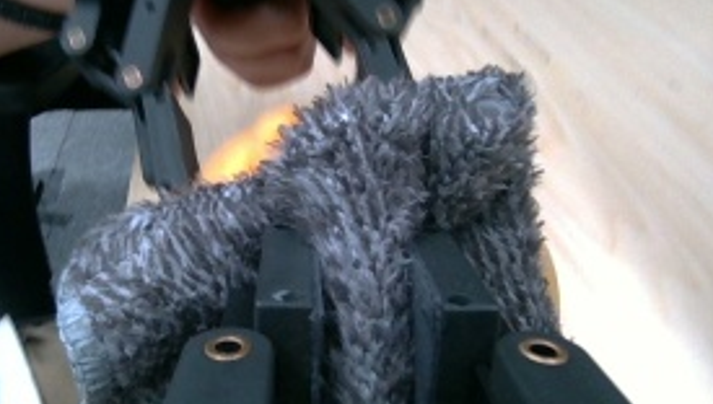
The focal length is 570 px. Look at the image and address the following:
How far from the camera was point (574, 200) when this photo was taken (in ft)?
0.994

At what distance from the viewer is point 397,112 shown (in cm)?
8.8

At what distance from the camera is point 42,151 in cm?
151.7

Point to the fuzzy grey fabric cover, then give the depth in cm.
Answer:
(356, 205), 8.4 cm

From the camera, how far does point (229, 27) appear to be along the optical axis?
0.210 meters

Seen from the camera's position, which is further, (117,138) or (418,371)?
(117,138)

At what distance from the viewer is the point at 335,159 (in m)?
0.084

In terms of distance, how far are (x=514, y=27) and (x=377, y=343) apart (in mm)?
419

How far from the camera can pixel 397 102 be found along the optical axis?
8.9 cm

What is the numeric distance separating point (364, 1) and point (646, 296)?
7.13 inches

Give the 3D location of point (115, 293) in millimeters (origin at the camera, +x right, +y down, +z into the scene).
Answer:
(-36, 14, 81)

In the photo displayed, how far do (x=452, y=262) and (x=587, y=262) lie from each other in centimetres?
21.0

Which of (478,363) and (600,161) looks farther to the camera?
(600,161)

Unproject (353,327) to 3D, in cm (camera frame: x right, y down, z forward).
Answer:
(-0.1, 1.8, 8.0)

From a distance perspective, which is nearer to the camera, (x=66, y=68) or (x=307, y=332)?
(x=307, y=332)

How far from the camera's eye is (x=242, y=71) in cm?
23.0

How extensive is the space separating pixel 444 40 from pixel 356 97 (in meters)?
0.378

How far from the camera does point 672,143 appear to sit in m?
0.334
